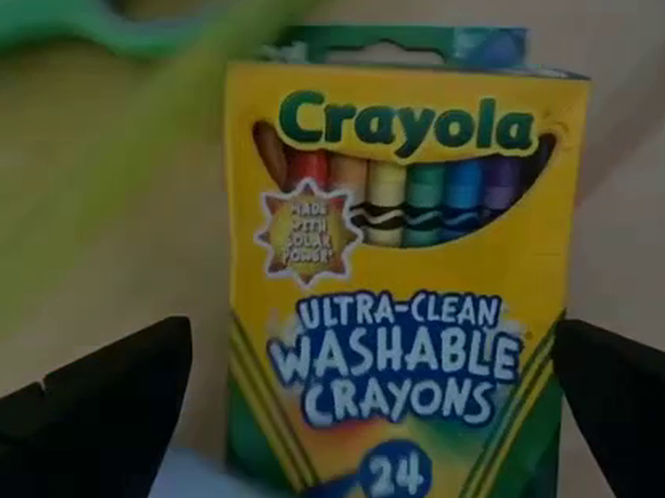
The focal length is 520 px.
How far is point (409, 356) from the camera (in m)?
0.109
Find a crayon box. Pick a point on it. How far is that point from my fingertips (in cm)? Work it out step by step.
Where the fingertips would meet: pixel (381, 345), depth ≈ 11.0 cm
Crayon box: pixel (398, 284), depth ≈ 10.7 cm
Forward = object depth - fingertip depth = 10.7 - 11.0 = -0.3 cm
Right of the fingertips ≈ 0.3 cm
Down from the fingertips ≈ -1.3 cm
Straight-line distance = √(forward² + right² + down²) = √((-0.3)² + 0.3² + (-1.3)²) = 1.4 cm
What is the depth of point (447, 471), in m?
0.110
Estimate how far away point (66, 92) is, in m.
0.126
